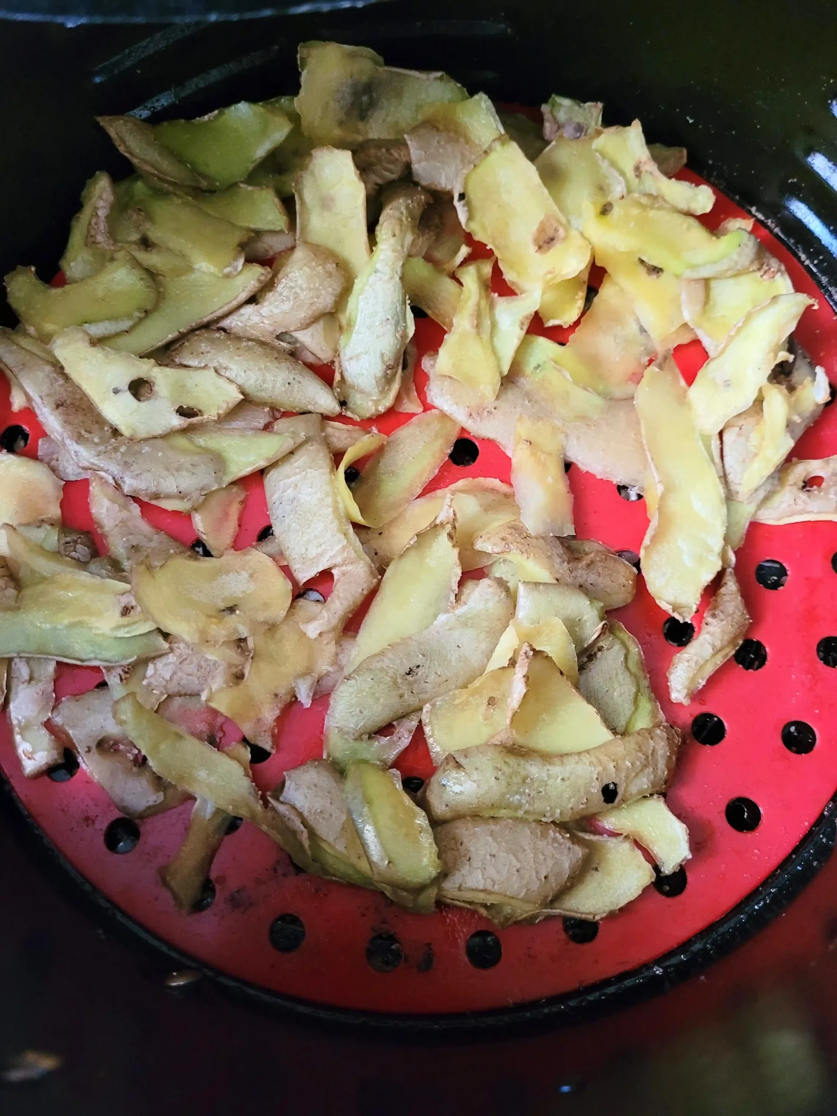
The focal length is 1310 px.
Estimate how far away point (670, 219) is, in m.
0.332
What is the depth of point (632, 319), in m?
0.343
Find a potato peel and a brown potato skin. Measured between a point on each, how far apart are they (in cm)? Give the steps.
Potato peel: pixel (678, 495), depth ≈ 32.3 cm
Brown potato skin: pixel (551, 778), depth ≈ 29.8 cm
Difference in the image plane ≈ 7.4 cm
Depth difference = 32.3 - 29.8 = 2.5 cm
Distance = √(difference in the image plane² + depth difference²) = √(7.4² + 2.5²) = 7.8 cm
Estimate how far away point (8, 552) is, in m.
0.323
